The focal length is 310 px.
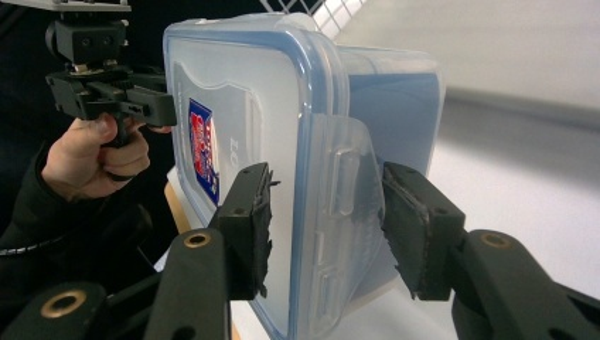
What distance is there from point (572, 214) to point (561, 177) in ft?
0.080

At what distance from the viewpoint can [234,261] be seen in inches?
2.83

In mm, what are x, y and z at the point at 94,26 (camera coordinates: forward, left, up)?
(255, 172, 120)

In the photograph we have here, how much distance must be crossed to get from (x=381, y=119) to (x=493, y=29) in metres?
0.235

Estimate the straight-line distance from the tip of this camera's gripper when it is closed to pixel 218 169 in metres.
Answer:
0.100

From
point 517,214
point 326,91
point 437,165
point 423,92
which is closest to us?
point 326,91

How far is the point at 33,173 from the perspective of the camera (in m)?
0.307

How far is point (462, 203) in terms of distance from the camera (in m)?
0.209

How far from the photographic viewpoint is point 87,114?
0.233 meters

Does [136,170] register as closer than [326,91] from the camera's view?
No

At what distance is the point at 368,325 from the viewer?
0.661 feet

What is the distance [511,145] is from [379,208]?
6.38 inches

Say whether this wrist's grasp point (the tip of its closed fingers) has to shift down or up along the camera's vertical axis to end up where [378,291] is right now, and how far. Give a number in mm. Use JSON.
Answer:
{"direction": "down", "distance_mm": 53}

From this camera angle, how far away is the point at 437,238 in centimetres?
7.1

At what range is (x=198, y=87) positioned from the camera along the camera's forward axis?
0.641 ft

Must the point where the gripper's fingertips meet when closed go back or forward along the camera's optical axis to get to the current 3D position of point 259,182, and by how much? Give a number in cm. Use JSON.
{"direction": "back", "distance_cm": 2.4}

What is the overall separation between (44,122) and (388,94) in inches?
45.86

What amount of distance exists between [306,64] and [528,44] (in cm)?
23.5

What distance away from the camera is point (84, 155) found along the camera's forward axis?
27.7 centimetres

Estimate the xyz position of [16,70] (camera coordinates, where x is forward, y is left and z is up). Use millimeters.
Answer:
(876, 811, 285)

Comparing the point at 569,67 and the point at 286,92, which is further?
the point at 569,67

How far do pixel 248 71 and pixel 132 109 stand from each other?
14.7 centimetres

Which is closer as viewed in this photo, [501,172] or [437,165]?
[501,172]

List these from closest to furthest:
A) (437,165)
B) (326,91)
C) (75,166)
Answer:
(326,91) → (437,165) → (75,166)

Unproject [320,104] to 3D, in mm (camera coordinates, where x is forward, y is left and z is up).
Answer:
(81, -6, 17)

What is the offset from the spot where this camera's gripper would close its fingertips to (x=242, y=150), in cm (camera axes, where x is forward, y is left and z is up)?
(4.7, 3.8, 1.6)

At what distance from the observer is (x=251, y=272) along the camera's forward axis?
0.073 meters
